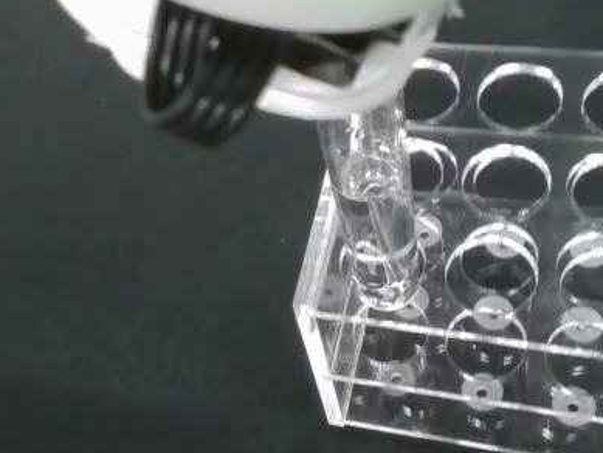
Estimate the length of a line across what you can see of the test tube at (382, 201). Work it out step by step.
True size ≈ 1.7 cm
Endpoints: (338, 207), (411, 198)
Apparent size = √((411 - 338)² + (207 - 198)²) = 74 px
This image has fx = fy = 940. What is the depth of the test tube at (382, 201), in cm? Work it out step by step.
Depth = focal length × true size / apparent size = 940 × 1.7 / 74 = 21.6 cm
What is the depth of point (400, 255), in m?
0.226
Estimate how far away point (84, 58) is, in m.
0.368
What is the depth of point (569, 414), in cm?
26.0
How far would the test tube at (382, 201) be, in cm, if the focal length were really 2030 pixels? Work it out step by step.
Depth = focal length × true size / apparent size = 2030 × 1.7 / 74 = 46.6 cm
